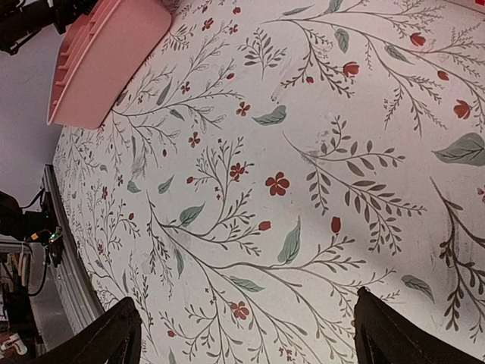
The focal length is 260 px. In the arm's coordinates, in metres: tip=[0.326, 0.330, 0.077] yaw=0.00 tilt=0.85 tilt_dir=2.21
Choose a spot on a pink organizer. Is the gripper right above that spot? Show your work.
Pink organizer: at (107, 45)
Where the gripper would land: (309, 282)
Gap right in the picture ≈ -0.206 m
Gap up in the picture ≈ 0.257 m
Picture right, in the arm's axes = (cos(yaw), sin(yaw)) = (cos(0.00), sin(0.00)) = (1.000, 0.000)
Picture up, in the arm's axes = (-sin(yaw), cos(yaw)) = (0.000, 1.000)
Move = gap right × picture right + gap up × picture up = -0.206 × (1.000, 0.000) + 0.257 × (0.000, 1.000) = (-0.206, 0.257) m
Target = tip + move = (0.326, 0.330) + (-0.206, 0.257) = (0.120, 0.587) m
Distance to move = √((-0.206)² + 0.257²) = 0.329 m
Lined up (within 0.02 m)? 0.329 ≥ 0.02, so no
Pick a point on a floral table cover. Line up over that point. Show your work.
Floral table cover: at (286, 161)
Where the gripper would land: (309, 282)
Gap right in the picture ≈ -0.011 m
Gap up in the picture ≈ 0.079 m
Picture right, in the arm's axes = (cos(yaw), sin(yaw)) = (cos(0.00), sin(0.00)) = (1.000, 0.000)
Picture up, in the arm's axes = (-sin(yaw), cos(yaw)) = (0.000, 1.000)
Move = gap right × picture right + gap up × picture up = -0.011 × (1.000, 0.000) + 0.079 × (0.000, 1.000) = (-0.011, 0.079) m
Target = tip + move = (0.326, 0.330) + (-0.011, 0.079) = (0.315, 0.409) m
Distance to move = √((-0.011)² + 0.079²) = 0.080 m
Lined up already (within 0.02 m)? 0.080 ≥ 0.02, so no
